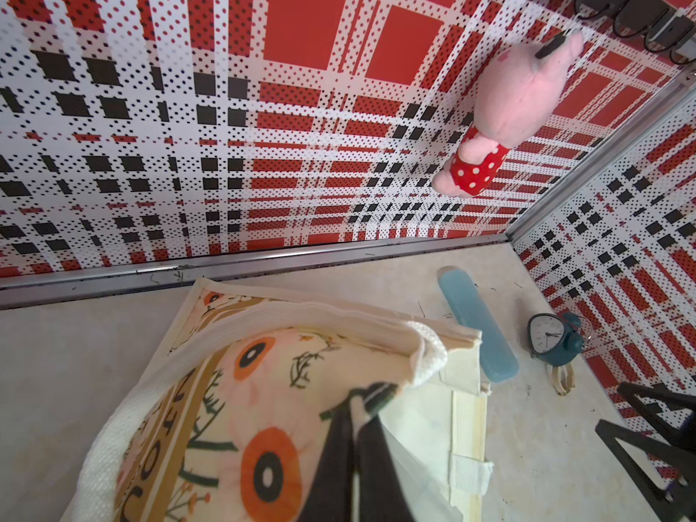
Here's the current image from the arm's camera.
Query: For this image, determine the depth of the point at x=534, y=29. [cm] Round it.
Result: 35 cm
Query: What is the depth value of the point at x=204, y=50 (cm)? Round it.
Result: 27 cm
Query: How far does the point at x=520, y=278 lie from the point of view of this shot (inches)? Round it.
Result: 28 in
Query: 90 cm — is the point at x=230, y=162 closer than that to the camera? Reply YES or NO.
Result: YES
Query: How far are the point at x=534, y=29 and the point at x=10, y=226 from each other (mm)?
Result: 667 mm
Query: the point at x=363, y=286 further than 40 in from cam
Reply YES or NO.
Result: NO
